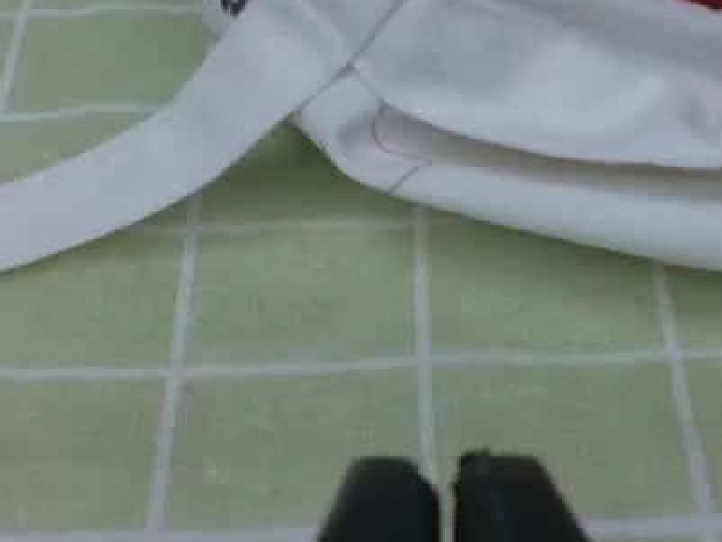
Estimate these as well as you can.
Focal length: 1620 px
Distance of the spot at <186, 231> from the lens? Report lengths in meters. I'd estimate 0.338 m.
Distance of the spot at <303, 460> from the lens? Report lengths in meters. I'd estimate 0.296 m.
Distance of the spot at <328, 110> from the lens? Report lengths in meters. I'd estimate 0.299 m.
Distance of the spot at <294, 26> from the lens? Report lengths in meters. I'd estimate 0.296 m.
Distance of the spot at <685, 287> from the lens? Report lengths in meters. I'd estimate 0.321 m.
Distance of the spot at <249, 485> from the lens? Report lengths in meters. I'd estimate 0.292 m.
